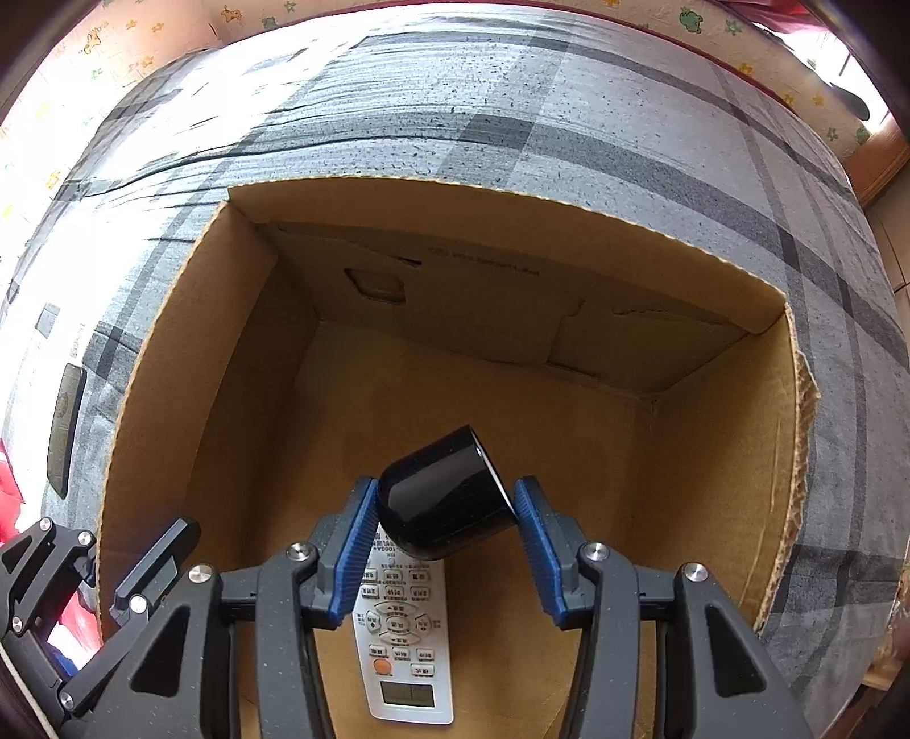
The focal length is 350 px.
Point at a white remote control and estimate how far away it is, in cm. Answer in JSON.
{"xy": [407, 637], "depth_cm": 13.7}
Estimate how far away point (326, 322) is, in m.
0.205
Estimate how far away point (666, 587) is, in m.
0.065
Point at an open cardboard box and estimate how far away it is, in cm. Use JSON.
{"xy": [569, 364], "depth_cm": 17.3}
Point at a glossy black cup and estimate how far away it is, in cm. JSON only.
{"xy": [447, 495], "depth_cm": 9.9}
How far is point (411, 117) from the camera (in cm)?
25.8
